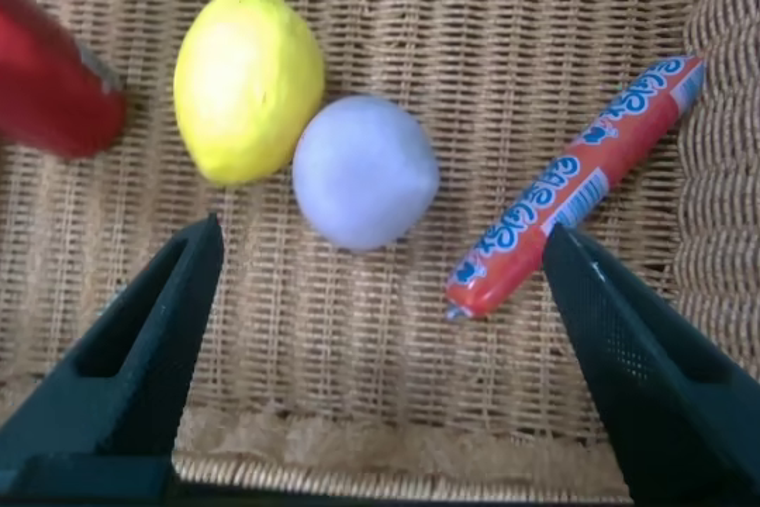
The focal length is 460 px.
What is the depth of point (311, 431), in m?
0.217
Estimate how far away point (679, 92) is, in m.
0.216
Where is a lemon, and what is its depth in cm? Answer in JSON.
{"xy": [249, 61], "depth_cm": 18.5}
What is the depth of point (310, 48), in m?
0.203
